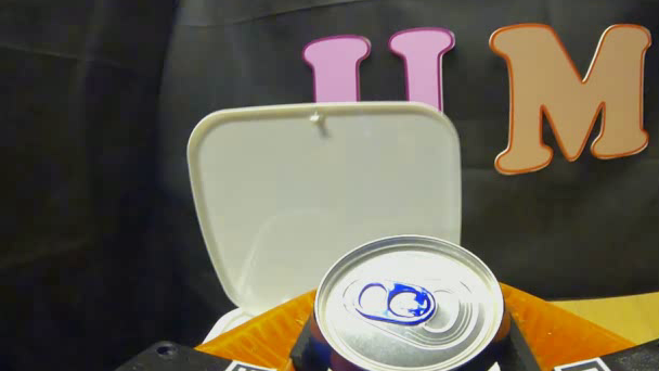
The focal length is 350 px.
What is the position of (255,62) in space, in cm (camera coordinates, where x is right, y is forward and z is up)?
(-17.7, 71.0, 29.8)

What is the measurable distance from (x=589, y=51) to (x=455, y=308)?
60.8 centimetres

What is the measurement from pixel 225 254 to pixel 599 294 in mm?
763

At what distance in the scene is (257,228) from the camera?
25.6 cm

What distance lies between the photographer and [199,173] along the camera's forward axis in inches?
9.55

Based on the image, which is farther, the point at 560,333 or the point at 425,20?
the point at 425,20

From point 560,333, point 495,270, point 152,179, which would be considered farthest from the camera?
point 152,179

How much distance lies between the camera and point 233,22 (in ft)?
2.32

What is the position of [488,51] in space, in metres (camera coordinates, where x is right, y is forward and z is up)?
(0.274, 0.510, 0.264)

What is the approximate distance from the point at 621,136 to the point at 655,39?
233 millimetres

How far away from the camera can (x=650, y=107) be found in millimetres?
411

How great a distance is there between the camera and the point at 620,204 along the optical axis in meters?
0.49

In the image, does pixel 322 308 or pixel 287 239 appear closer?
pixel 322 308

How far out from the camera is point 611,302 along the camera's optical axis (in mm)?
460

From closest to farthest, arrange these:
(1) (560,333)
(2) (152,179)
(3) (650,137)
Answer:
1. (1) (560,333)
2. (3) (650,137)
3. (2) (152,179)

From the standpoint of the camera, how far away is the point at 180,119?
78.4 cm

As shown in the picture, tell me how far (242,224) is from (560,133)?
54.8 centimetres

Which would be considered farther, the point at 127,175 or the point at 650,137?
the point at 127,175

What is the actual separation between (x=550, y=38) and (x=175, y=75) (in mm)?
839

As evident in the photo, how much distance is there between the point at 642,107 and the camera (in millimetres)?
420

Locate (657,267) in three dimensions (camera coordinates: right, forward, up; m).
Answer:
(0.674, 0.475, -0.259)

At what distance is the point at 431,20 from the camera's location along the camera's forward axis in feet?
1.76

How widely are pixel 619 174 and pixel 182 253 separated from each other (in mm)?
1051
